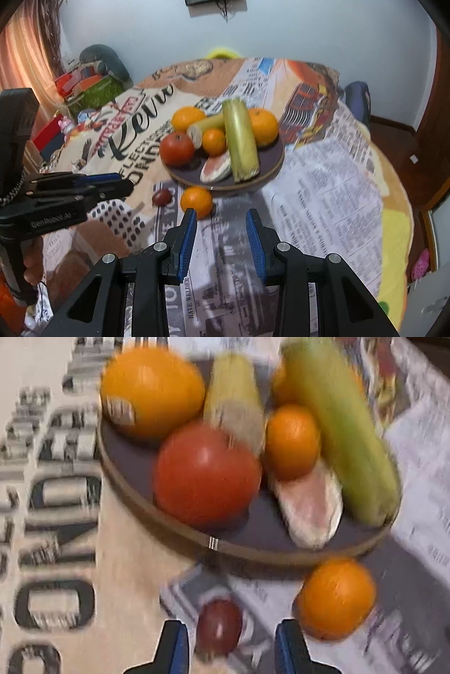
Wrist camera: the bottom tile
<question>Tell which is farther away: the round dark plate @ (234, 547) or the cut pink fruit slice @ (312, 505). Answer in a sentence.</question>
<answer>Given the round dark plate @ (234, 547) and the cut pink fruit slice @ (312, 505), the farther one from the lens is the cut pink fruit slice.</answer>
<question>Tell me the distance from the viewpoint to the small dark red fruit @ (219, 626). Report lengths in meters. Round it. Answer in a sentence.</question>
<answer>The small dark red fruit @ (219, 626) sits 0.18 meters from the camera.</answer>
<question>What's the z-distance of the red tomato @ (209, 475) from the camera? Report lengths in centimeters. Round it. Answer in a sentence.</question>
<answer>The z-distance from the camera to the red tomato @ (209, 475) is 17 centimeters.</answer>
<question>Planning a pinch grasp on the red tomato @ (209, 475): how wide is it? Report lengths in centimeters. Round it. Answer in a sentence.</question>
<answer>In reality, the red tomato @ (209, 475) is 5 centimeters wide.</answer>
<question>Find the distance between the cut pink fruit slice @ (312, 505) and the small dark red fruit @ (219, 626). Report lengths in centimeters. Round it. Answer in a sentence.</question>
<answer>The direct distance between the cut pink fruit slice @ (312, 505) and the small dark red fruit @ (219, 626) works out to 8 centimeters.</answer>
